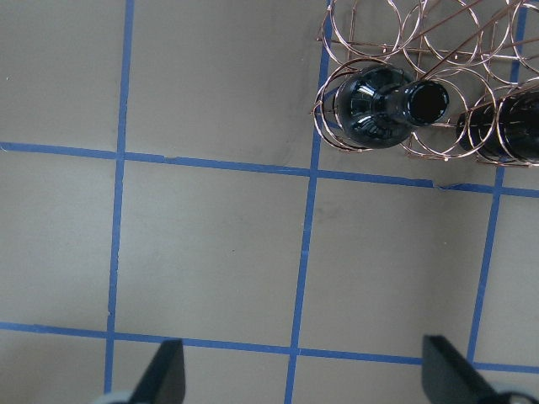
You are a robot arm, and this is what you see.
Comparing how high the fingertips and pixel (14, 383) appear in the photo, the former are higher.
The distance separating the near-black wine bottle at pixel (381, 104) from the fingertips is 7.9 inches.
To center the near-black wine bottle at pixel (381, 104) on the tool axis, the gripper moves 2.8 inches right and 4.5 inches up.
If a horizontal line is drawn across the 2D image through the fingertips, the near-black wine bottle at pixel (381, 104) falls above it.
